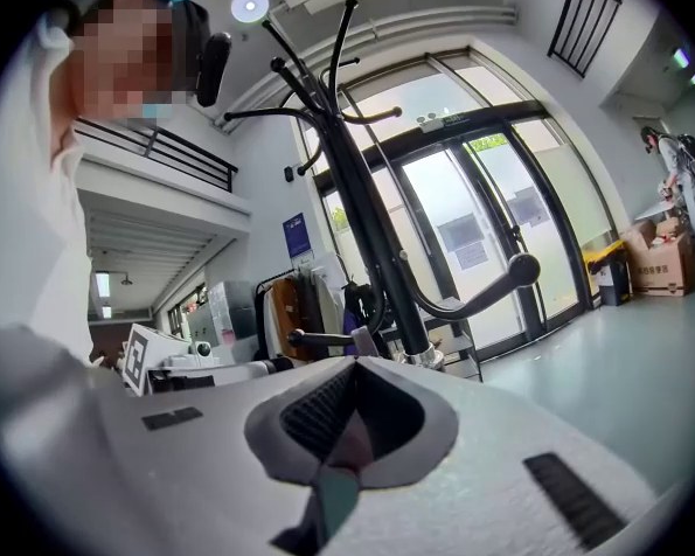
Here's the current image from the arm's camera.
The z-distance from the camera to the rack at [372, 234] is 20.4 centimetres.
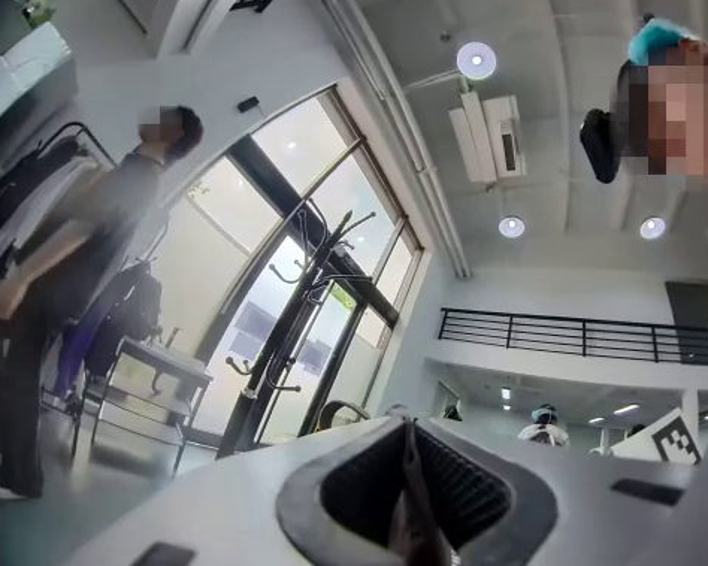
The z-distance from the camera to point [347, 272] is 315.4 centimetres.
